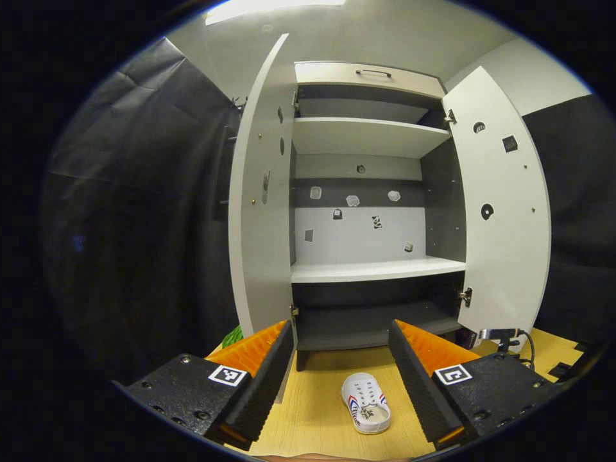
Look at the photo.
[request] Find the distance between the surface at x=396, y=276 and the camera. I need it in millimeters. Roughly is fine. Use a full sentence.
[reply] From the viewpoint of this photo, the surface at x=396, y=276 is 417 mm away.
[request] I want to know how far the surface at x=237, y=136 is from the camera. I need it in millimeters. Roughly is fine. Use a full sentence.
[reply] From where the picture was taken, the surface at x=237, y=136 is about 195 mm away.
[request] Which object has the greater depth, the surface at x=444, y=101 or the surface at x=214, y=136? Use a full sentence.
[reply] Out of the surface at x=444, y=101 and the surface at x=214, y=136, the one further from the camera is the surface at x=214, y=136.
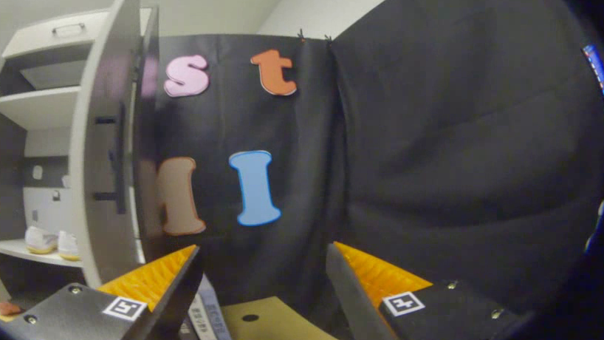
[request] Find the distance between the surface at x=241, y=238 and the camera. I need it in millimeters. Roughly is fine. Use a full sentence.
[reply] From the viewpoint of this photo, the surface at x=241, y=238 is 823 mm away.
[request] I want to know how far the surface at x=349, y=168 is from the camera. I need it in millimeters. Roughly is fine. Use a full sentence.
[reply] From where the picture was taken, the surface at x=349, y=168 is about 1014 mm away.
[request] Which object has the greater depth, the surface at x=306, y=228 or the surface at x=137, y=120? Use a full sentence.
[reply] Out of the surface at x=306, y=228 and the surface at x=137, y=120, the one further from the camera is the surface at x=306, y=228.
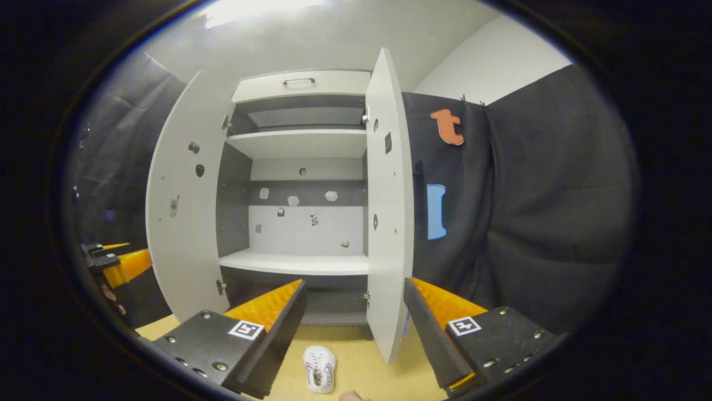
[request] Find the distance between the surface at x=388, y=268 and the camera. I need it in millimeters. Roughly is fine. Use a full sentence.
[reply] From the viewpoint of this photo, the surface at x=388, y=268 is 292 mm away.
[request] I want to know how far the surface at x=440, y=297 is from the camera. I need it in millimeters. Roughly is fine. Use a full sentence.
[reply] From where the picture was taken, the surface at x=440, y=297 is about 105 mm away.
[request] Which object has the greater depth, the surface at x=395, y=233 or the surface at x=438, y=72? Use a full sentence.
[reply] Out of the surface at x=395, y=233 and the surface at x=438, y=72, the one further from the camera is the surface at x=438, y=72.
